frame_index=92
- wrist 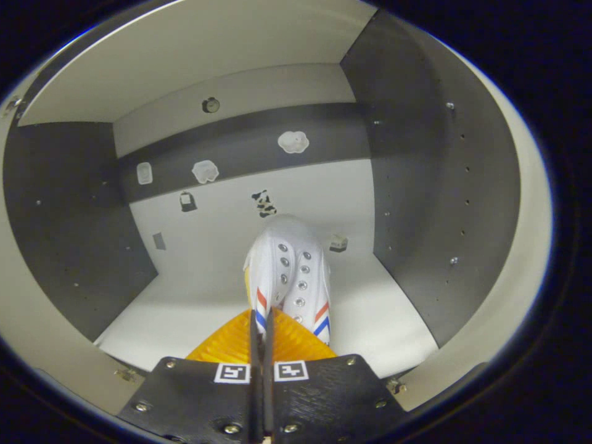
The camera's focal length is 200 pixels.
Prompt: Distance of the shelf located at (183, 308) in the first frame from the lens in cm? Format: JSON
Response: {"estimate_cm": 26.1}

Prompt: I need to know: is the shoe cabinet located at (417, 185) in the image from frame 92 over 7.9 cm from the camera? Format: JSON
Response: {"estimate": true}

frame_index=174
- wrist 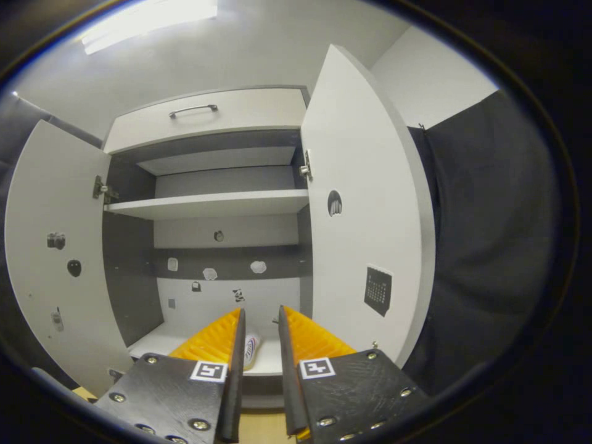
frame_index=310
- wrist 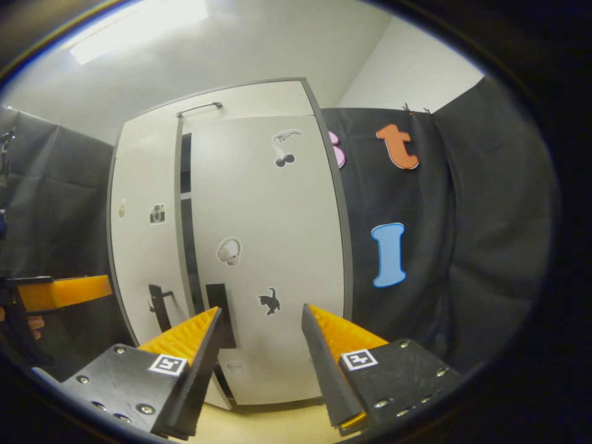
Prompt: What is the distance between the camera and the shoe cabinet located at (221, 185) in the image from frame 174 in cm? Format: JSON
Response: {"estimate_cm": 56.4}

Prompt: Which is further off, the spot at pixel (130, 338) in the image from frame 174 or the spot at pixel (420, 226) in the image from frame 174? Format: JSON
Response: {"estimate": "spot at pixel (130, 338) in the image from frame 174"}

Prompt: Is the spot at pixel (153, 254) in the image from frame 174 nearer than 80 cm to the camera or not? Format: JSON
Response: {"estimate": true}

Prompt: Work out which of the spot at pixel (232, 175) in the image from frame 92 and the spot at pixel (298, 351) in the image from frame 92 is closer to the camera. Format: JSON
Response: {"estimate": "spot at pixel (298, 351) in the image from frame 92"}

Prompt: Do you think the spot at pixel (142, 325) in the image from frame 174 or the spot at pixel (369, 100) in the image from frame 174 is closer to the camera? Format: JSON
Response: {"estimate": "spot at pixel (369, 100) in the image from frame 174"}

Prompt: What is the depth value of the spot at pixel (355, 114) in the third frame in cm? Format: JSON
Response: {"estimate_cm": 88.5}

